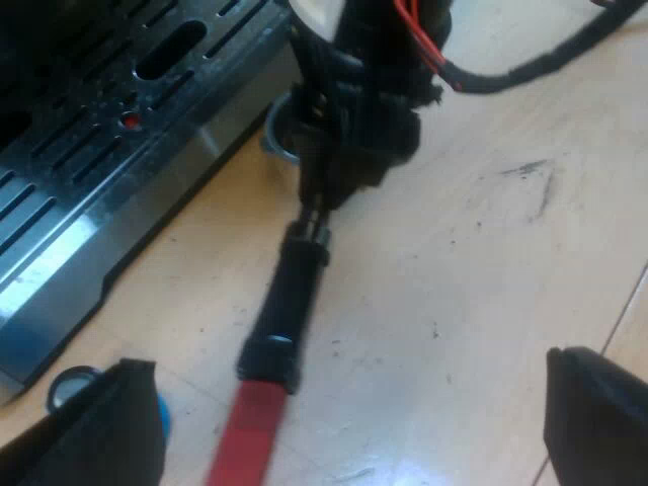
* **the point at (617, 124)–the point at (507, 377) distance (meters):** 0.203
* **the bench at (486, 264) depth (meters):** 0.370
* **the point at (617, 124) range from camera (meters):** 0.422
* **camera proximity the holder at (292, 298) vs the point at (239, 65):** holder at (292, 298)
* **camera-to-point at (128, 140) distance (meters):** 0.342
* **the point at (86, 82) depth (from camera) (meters):** 0.361
* **estimated 3D distance, the point at (128, 140) to the holder at (292, 298) (meters):** 0.145
